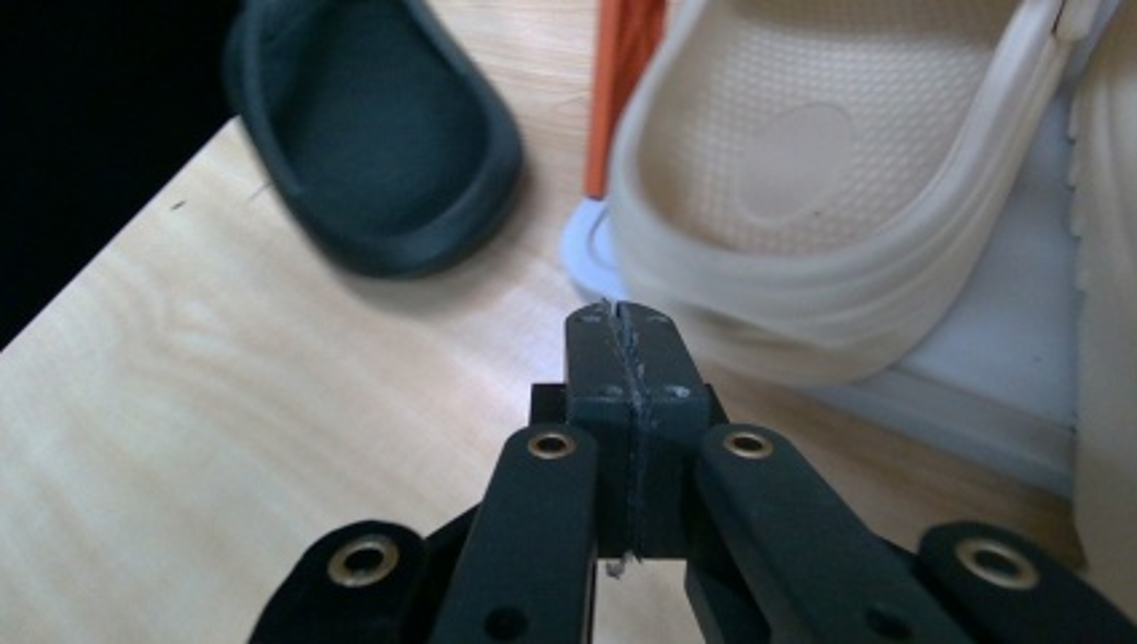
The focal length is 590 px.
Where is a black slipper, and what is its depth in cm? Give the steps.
Pixel: (374, 114)
Edges: (275, 182), (464, 55)
Size in pixels = √((464 − 275)² + (182 − 55)²) = 228 px
Actual size ≈ 9.0 cm
Depth = focal length × actual size / size in pixels = 590 × 9.0 / 228 = 23.3 cm
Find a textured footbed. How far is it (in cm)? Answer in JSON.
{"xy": [819, 89], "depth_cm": 14.1}
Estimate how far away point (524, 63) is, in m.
0.263
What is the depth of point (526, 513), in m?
0.060
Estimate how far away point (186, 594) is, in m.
0.184
